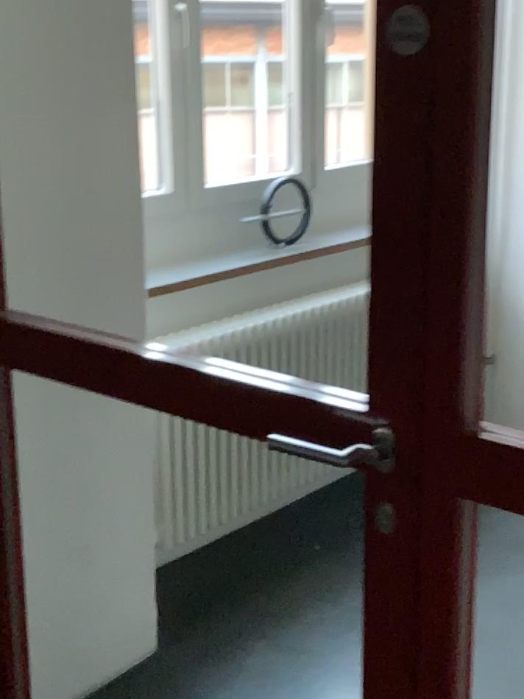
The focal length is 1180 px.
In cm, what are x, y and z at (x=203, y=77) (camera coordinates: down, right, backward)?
(-85, -18, -369)

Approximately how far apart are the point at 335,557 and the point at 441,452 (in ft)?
7.21

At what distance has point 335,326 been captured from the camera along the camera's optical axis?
376cm

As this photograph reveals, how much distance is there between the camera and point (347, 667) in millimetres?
3022

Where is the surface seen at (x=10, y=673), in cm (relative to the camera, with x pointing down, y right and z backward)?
(63, -49, -236)

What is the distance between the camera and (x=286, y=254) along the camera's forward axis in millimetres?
3986

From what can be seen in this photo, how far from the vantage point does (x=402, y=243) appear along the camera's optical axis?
57.7 inches

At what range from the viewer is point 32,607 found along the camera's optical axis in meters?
2.76

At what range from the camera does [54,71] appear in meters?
2.54

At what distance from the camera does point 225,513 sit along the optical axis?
3.58 meters

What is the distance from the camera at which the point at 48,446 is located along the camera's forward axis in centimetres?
271

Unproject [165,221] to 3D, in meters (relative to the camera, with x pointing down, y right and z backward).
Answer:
(-0.39, -0.29, -3.56)

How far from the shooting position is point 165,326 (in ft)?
11.1

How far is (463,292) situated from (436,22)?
34cm
